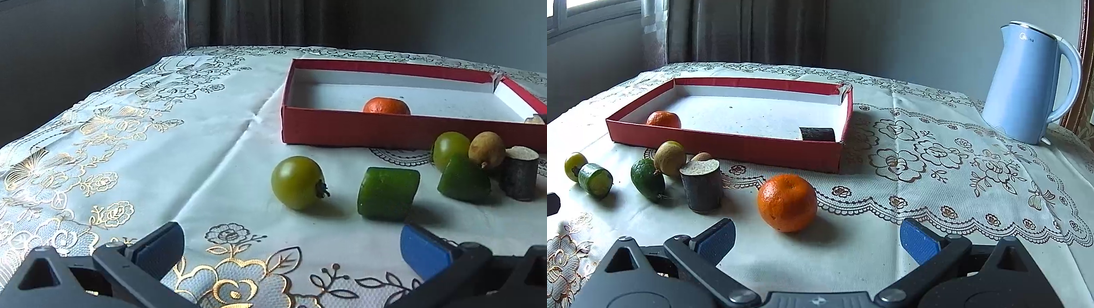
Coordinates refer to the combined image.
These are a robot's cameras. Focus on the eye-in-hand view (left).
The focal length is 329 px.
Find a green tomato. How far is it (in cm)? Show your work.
Pixel: (298, 183)
Edges: (286, 159), (310, 207)
Size in the image = sqrt((310 - 286)^2 + (207 - 159)^2) = 54 px
Physical size ≈ 3.3 cm
Distance from the camera = focal length * physical size / size in the image = 329 * 3.3 / 54 = 20.1 cm
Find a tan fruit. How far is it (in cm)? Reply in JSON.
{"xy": [486, 149], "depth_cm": 20.9}
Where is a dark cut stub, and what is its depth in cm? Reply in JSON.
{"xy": [521, 171], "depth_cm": 20.4}
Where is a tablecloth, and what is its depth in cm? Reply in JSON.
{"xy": [135, 148], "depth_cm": 27.9}
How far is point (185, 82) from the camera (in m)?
0.474
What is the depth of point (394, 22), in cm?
125.0
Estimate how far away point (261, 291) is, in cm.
14.5
